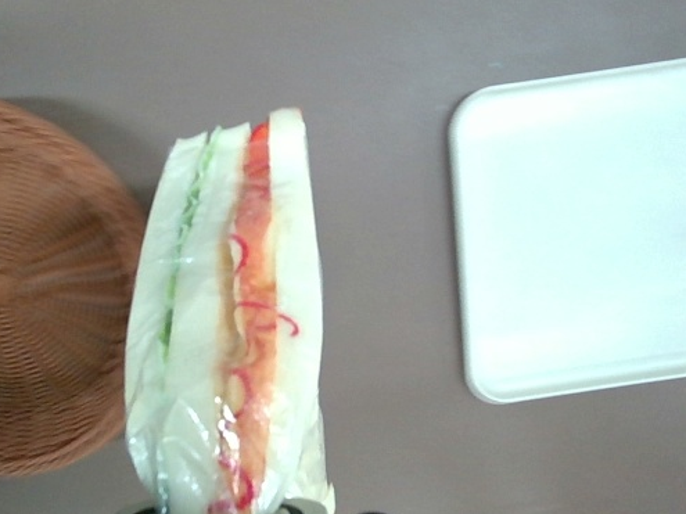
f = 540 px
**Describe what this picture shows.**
A sandwich in clear plastic wrap is seen from above over a grey-brown surface, between a round brown woven basket on the left and a white rectangular tray on the right.

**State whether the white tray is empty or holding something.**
Empty, as far as visible

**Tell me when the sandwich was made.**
The photo doesn't show when the sandwich was made, so I can't tell.

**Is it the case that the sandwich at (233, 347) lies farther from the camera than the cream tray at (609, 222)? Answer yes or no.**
no

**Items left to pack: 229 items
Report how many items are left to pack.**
229 items

